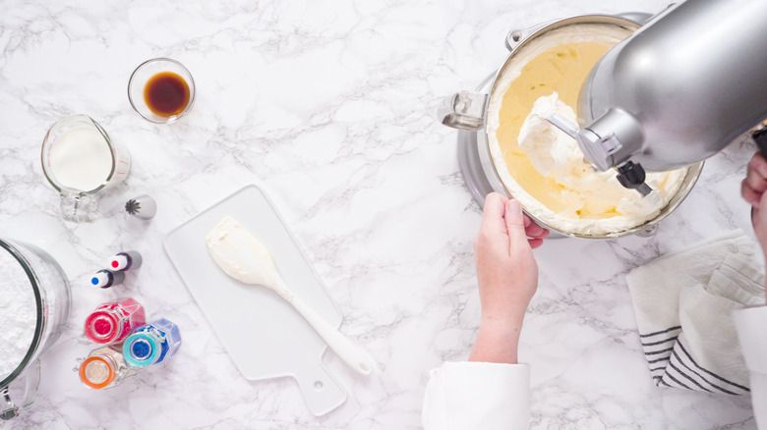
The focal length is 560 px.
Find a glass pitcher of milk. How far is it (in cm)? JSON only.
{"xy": [82, 164], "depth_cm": 69.3}
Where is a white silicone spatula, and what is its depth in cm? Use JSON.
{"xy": [265, 274], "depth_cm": 70.0}
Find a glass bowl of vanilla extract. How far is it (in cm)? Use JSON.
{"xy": [161, 90], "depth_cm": 71.1}
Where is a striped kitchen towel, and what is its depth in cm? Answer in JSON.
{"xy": [697, 312], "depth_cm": 65.1}
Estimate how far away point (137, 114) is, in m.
0.717
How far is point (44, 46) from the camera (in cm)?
72.0
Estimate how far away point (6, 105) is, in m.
0.719
